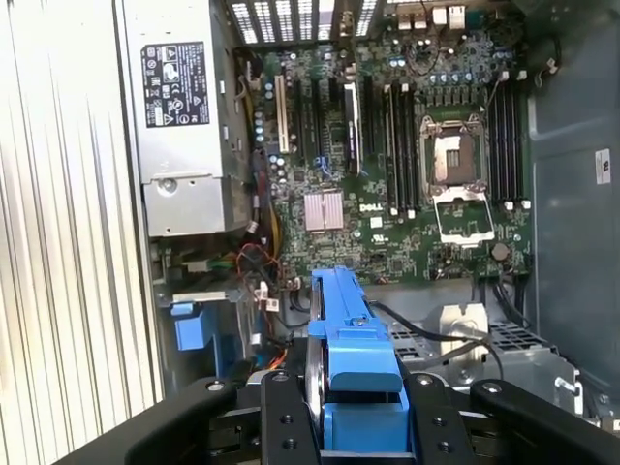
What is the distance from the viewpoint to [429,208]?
45.6cm

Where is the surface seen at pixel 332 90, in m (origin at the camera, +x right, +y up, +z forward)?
(0.027, 0.171, 0.445)

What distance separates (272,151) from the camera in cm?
44.8

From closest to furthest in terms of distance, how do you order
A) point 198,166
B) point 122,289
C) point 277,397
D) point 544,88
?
point 277,397, point 198,166, point 544,88, point 122,289

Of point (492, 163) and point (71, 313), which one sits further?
point (71, 313)

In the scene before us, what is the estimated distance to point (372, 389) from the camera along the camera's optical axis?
9.7 cm

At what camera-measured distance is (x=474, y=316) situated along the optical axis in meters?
0.383

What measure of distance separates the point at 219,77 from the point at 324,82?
0.165 m

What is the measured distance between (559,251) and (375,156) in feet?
0.745

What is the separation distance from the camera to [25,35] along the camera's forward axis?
45.9cm

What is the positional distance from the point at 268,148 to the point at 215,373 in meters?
0.254

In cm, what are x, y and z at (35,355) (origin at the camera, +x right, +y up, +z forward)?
(-35.5, -15.2, 49.1)

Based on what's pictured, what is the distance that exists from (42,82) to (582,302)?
66.1 cm

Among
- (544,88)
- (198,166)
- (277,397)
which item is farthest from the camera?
(544,88)

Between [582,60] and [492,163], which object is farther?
[492,163]

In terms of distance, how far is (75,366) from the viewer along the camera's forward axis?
0.492 metres

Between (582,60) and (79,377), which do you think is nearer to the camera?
(582,60)

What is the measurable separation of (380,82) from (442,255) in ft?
0.711

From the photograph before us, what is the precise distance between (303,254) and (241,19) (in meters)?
0.257

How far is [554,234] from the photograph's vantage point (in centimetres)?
42.1

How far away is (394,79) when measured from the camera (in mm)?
441

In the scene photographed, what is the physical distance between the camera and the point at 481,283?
0.480 meters

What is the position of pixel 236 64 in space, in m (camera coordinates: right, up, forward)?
(-0.076, 0.183, 0.403)
